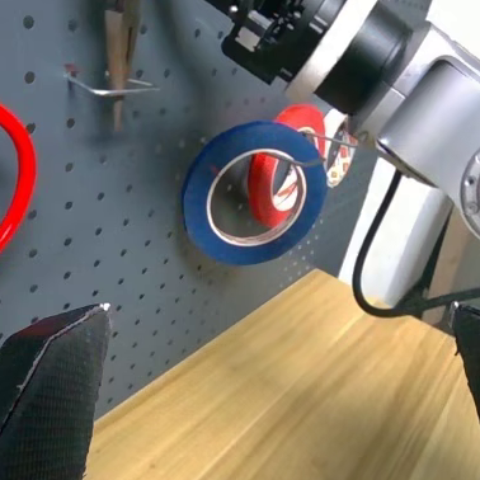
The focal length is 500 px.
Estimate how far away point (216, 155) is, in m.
0.350
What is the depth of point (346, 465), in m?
0.393
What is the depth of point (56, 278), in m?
0.316
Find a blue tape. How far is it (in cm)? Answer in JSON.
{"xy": [254, 135], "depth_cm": 35.5}
